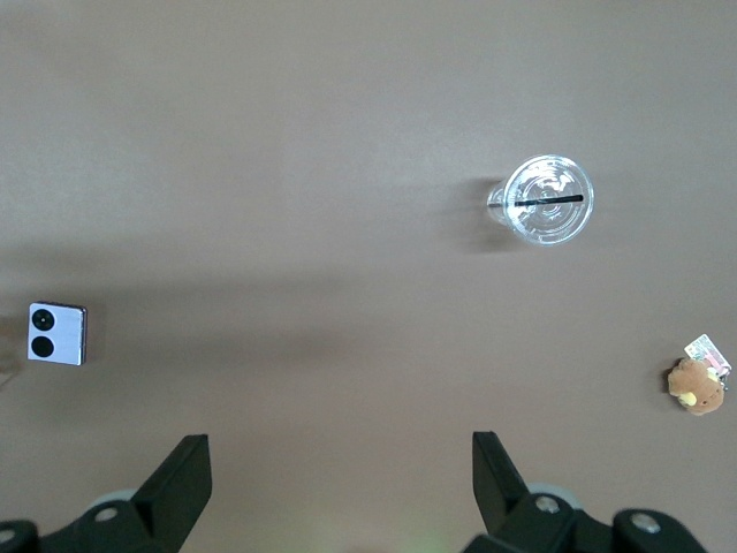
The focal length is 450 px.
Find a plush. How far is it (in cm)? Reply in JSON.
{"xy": [694, 383], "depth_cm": 62.3}
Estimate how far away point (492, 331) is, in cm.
64.3
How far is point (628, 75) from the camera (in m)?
0.588
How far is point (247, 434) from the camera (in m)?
0.671
